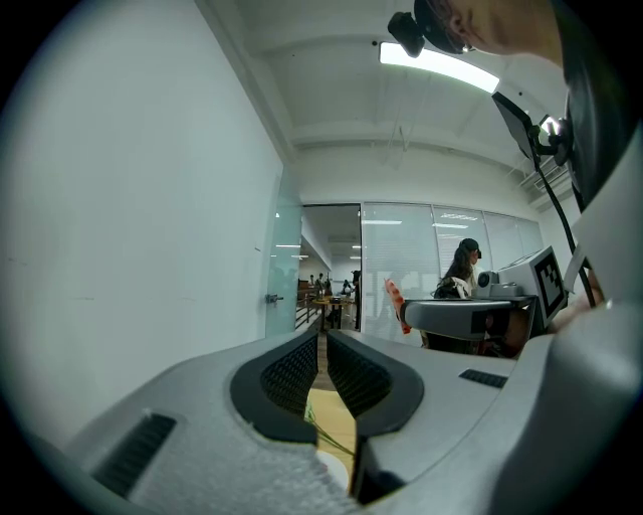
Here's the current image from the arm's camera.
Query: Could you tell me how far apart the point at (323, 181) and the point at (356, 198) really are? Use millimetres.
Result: ~605 millimetres
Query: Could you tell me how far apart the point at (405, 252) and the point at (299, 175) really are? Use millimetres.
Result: ~2040 millimetres
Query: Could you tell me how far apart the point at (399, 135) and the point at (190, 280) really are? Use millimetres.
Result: ~2948 millimetres
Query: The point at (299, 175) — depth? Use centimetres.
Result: ~234.7 centimetres
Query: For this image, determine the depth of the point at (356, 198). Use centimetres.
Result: ~214.6 centimetres
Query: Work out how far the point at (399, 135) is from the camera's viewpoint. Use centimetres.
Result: ~181.8 centimetres
